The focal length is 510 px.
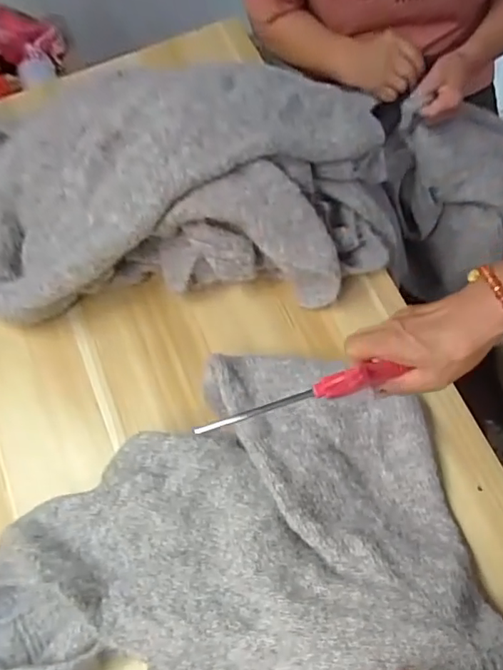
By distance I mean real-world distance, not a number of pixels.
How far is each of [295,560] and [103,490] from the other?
22.3 cm

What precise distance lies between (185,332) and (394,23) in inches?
22.16

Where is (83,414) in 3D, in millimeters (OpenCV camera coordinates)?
(-212, 121, 731)

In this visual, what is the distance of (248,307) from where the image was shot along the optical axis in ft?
2.43

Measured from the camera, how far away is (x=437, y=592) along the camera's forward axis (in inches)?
16.53

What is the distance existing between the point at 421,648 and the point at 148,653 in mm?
268

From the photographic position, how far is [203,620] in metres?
0.45

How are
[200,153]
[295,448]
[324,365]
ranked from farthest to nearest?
[200,153] → [324,365] → [295,448]

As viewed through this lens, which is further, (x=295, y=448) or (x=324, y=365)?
(x=324, y=365)

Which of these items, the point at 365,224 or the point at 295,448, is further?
the point at 365,224

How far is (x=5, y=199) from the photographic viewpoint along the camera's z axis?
82.1 centimetres

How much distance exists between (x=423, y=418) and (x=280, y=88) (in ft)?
1.41

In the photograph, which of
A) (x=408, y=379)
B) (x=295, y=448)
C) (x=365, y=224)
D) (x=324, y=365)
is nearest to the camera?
(x=408, y=379)

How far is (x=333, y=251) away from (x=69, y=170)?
329 millimetres

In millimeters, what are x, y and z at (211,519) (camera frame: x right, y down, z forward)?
(-43, 198, 528)

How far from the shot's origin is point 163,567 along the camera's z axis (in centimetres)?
51.0

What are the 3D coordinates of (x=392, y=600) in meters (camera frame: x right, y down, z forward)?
(0.128, 0.246, 0.416)

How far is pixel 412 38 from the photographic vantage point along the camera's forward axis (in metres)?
0.94

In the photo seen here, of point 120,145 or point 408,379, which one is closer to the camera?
point 408,379

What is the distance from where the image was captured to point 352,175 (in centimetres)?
78.0

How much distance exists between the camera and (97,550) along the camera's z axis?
539 mm

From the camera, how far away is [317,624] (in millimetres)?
409

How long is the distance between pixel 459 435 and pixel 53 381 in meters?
0.53
